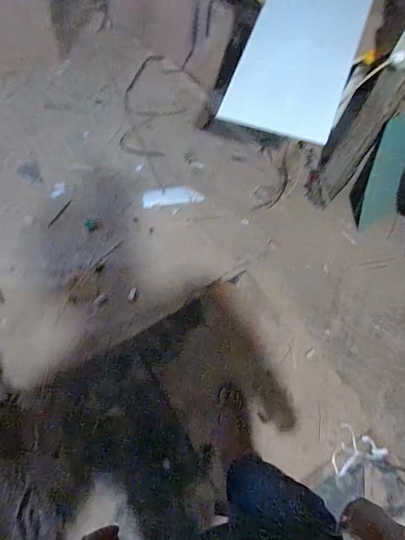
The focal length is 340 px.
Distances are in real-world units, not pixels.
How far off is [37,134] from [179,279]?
1396 mm

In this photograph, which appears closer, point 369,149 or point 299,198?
point 369,149

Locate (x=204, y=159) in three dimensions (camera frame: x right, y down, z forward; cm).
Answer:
(0.9, -66.5, 204.7)

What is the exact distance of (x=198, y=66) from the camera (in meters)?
2.04

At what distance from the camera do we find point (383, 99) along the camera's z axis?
3.941 ft

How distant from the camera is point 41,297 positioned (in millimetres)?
1587

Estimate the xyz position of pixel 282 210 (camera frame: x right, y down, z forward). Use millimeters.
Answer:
(412, -310, 1774)

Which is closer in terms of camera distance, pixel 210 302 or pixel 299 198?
pixel 210 302

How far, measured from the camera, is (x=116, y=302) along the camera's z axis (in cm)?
156.8

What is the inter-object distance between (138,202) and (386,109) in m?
1.19

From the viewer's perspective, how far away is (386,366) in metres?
1.45

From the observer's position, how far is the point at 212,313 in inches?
60.32

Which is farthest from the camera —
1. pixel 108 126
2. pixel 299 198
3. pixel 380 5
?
pixel 108 126

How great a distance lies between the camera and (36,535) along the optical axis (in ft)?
3.87

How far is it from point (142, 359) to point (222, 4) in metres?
1.82

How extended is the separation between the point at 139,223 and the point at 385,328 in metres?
1.27

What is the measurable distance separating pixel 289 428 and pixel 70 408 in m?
0.92

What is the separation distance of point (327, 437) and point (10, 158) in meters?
2.25

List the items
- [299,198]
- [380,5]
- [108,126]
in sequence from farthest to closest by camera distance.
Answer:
[108,126] → [299,198] → [380,5]

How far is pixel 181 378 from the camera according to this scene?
1.44 metres

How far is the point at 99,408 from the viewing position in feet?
4.66

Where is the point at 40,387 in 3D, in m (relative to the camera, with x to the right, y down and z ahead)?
(-0.695, 0.504, 1.413)
